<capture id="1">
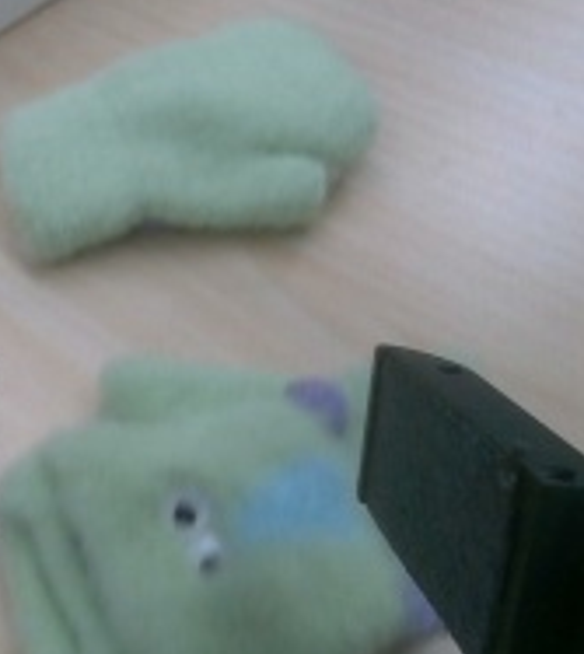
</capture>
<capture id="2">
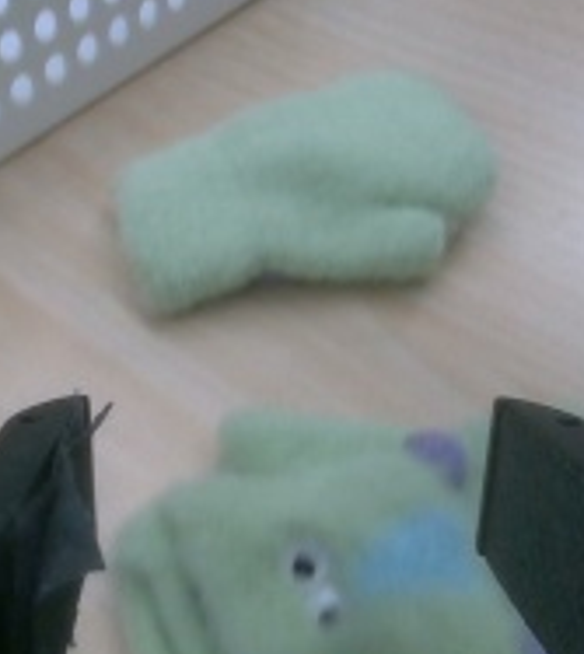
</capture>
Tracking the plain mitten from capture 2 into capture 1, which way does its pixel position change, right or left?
Left.
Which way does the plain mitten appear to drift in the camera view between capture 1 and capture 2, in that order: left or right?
Right.
